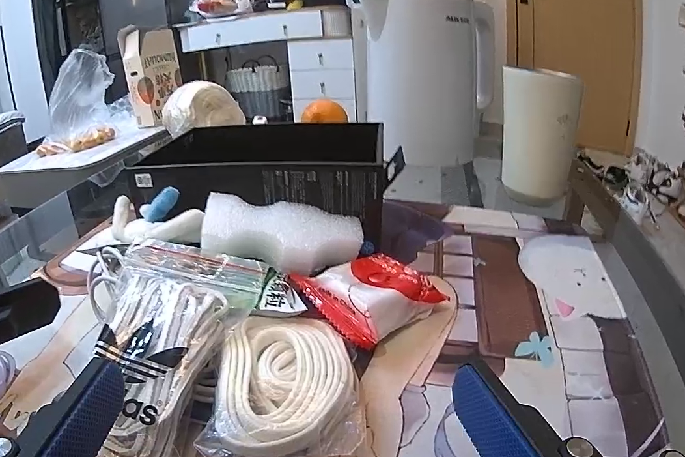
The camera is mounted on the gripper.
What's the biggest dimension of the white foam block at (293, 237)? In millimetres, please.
90 mm.

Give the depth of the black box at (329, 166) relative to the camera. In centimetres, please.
23.1 cm.

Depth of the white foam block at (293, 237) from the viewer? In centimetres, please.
22.0 cm.

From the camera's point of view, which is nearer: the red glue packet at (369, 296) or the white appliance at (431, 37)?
The red glue packet.

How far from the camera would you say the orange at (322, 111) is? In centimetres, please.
51.5 cm.

